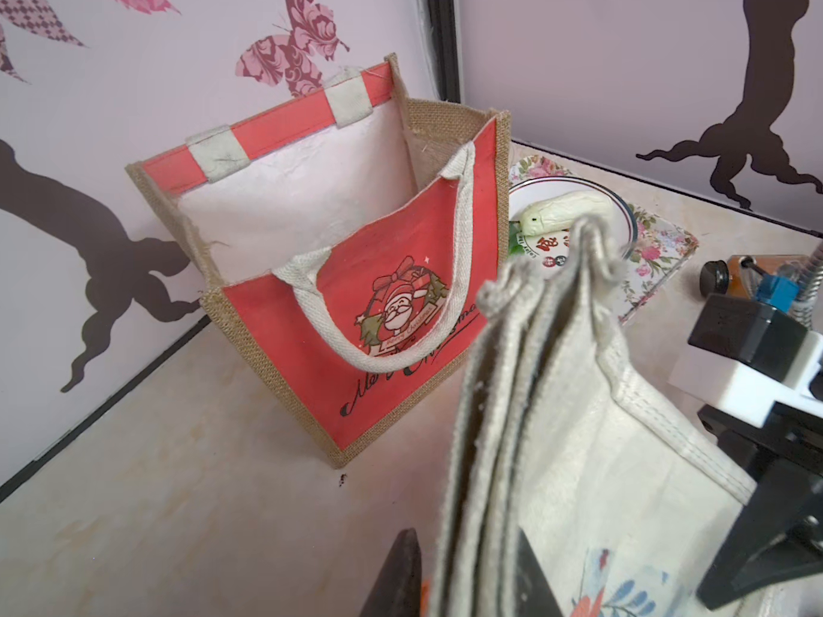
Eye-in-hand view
Ignoring sideways offset, the bag near (351, 190) is ahead of the fingertips along the gripper's pointing direction by 38.6 cm.
The lateral correction needed for the bag near (351, 190) is to the left.
